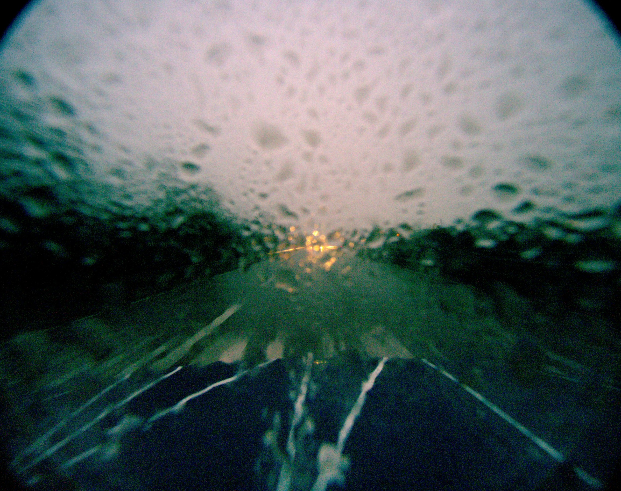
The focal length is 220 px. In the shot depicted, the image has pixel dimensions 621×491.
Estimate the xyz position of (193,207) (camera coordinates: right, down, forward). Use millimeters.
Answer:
(-11430, -3712, 21671)

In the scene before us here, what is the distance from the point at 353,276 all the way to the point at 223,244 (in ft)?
55.7

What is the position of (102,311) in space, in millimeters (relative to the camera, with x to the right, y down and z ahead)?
(-6056, 1931, 6428)

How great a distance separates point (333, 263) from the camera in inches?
793

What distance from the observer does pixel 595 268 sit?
4.91 metres

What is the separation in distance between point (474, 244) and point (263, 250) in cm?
3265

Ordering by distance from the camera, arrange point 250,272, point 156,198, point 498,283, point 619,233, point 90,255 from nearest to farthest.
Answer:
point 498,283
point 90,255
point 250,272
point 619,233
point 156,198

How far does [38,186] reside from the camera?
119 ft

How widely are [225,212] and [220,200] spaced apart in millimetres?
1291

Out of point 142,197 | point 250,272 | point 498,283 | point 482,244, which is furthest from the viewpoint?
point 142,197

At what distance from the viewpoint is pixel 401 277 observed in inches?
417

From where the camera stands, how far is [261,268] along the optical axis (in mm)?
17565

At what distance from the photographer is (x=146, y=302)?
734cm

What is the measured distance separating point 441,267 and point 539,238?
53.0ft

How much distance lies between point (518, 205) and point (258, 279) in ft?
35.0

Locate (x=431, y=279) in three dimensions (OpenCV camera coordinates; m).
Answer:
(5.47, 1.53, 9.83)

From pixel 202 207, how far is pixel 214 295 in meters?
14.2

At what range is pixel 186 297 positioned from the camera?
8.08 metres

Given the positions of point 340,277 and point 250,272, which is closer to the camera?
point 340,277

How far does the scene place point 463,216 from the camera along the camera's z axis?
2.73 meters

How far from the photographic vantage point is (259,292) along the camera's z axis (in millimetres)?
8277

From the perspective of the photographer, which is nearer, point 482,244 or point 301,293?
point 301,293

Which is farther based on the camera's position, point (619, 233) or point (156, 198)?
point (156, 198)
